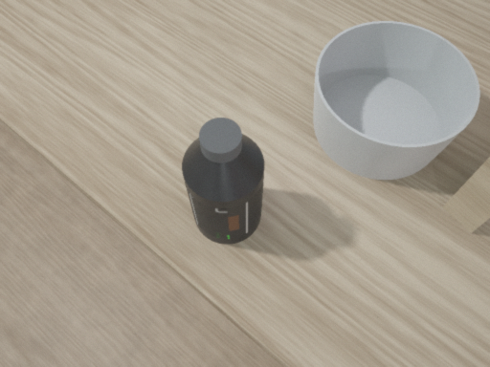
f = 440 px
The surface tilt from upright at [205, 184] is 36 deg.
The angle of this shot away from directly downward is 28 deg.
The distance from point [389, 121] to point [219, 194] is 23 cm.
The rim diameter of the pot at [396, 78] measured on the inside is 14 cm.
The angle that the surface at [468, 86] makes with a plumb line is 5 deg.
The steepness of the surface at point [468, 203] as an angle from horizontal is 90 deg.
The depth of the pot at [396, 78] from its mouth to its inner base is 7 cm.
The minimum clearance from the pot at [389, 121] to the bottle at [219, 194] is 8 cm.
